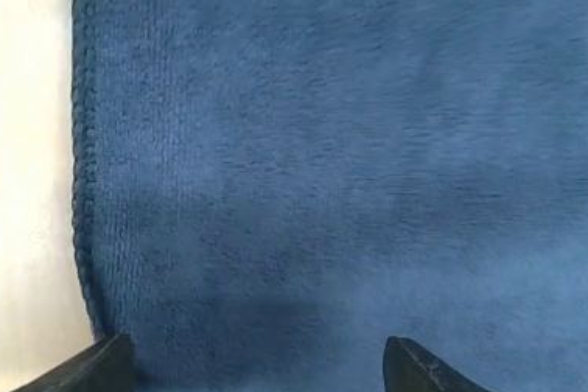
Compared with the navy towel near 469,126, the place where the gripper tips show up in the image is lower.
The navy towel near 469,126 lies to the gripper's right.
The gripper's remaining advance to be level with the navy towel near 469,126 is 49 mm.
